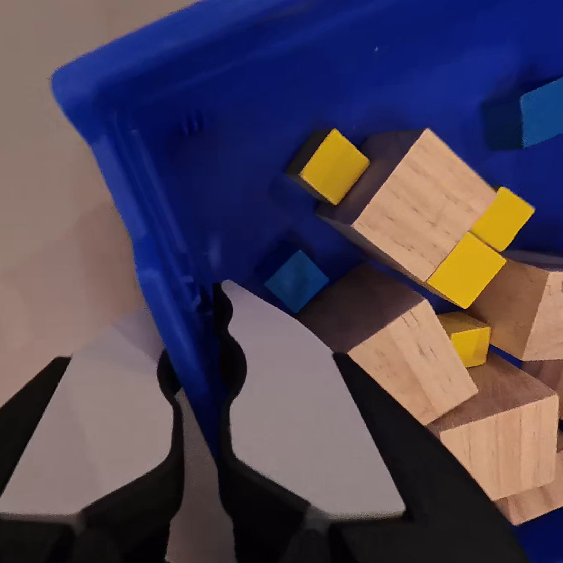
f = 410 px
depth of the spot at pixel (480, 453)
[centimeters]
18.4 cm
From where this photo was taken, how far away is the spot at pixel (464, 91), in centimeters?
19.4 cm
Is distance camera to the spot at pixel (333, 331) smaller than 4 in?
nope
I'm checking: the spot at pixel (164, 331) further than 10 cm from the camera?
nope
